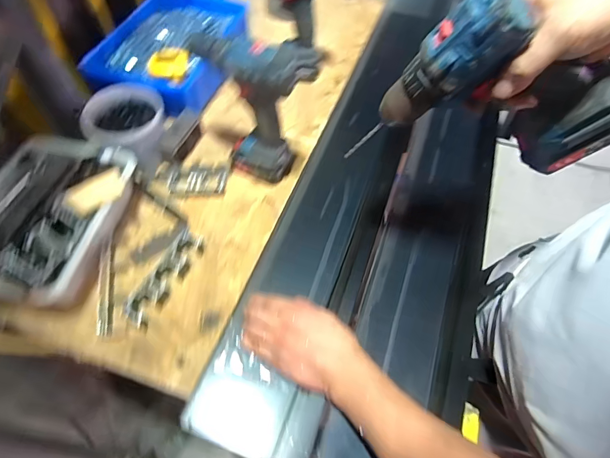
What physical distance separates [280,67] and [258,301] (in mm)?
288

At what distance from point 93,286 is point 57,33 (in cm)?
55.9

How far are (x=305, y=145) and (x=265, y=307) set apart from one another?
13.45 inches

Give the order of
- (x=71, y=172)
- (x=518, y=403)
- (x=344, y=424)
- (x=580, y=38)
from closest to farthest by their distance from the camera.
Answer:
(x=580, y=38) < (x=518, y=403) < (x=344, y=424) < (x=71, y=172)

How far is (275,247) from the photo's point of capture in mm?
588

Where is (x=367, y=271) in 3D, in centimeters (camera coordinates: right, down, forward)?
(9.7, 6.7, 60.1)

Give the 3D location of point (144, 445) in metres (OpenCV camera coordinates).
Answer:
(-0.509, 0.682, 1.194)

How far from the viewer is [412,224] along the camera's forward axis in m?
0.62

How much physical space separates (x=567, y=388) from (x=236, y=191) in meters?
0.49

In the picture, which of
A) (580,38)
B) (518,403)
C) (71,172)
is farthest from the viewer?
(71,172)

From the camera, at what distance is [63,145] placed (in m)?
0.58

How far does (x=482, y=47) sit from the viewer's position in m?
0.31

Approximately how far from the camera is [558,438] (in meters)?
0.31

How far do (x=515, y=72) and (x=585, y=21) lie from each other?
0.170 ft

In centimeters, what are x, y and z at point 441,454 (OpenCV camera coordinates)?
(12.0, 19.9, 34.2)

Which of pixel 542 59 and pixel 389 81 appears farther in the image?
pixel 389 81

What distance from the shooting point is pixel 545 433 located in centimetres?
32.8

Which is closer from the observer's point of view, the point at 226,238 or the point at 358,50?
the point at 226,238

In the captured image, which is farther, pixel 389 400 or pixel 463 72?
pixel 389 400

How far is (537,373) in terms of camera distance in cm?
34.6

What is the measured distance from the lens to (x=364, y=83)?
0.78 m

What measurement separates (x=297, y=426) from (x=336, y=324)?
13.0cm

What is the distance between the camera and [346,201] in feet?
2.08
